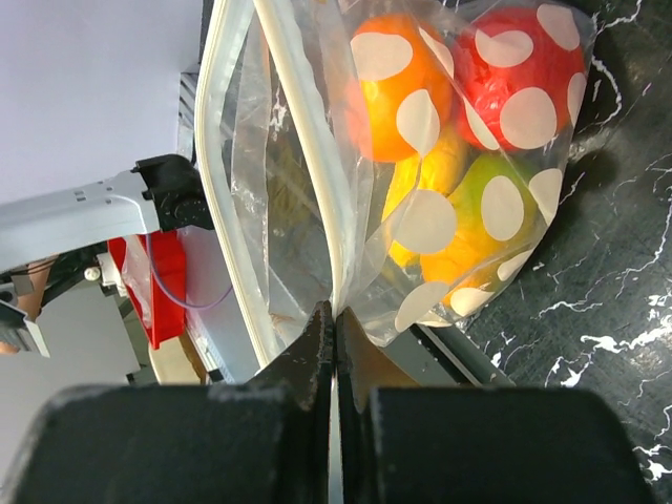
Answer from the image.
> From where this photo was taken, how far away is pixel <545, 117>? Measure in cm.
20.0
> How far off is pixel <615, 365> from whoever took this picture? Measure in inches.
10.1
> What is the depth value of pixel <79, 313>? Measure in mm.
2310
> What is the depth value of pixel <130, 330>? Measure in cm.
244.5
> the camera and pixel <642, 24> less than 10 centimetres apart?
no
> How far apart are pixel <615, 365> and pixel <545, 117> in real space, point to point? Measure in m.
0.166
